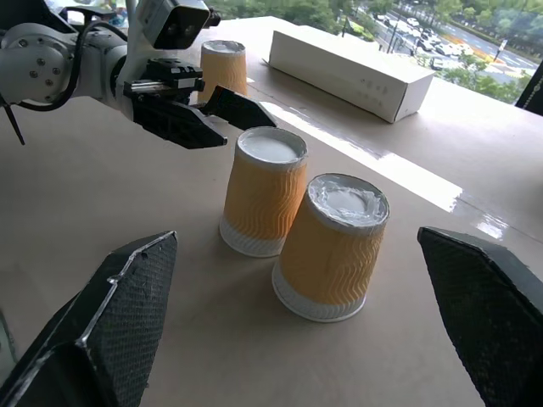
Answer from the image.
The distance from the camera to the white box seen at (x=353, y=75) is five hundred thirteen millimetres.
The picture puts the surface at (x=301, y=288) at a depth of two hundred thirty-one millimetres.
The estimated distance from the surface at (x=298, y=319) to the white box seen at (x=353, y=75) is four hundred twelve millimetres.
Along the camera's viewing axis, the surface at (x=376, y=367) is two hundred twelve millimetres out.
